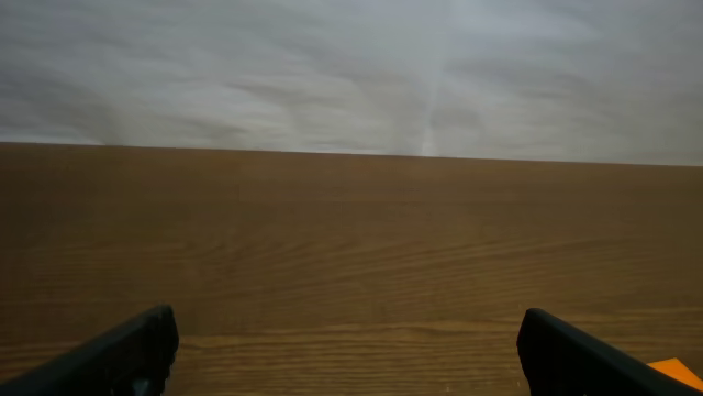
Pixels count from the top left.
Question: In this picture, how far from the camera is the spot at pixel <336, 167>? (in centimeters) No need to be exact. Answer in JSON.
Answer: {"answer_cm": 59}

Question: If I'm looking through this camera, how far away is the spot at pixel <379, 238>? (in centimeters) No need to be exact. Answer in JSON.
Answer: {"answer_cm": 43}

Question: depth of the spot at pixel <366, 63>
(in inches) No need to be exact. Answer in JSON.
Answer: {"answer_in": 22}

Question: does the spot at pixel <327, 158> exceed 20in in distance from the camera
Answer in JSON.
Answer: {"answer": true}

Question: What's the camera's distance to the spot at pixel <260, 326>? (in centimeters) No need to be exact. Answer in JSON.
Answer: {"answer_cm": 30}

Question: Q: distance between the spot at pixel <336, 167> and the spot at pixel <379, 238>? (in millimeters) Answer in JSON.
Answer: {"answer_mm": 194}

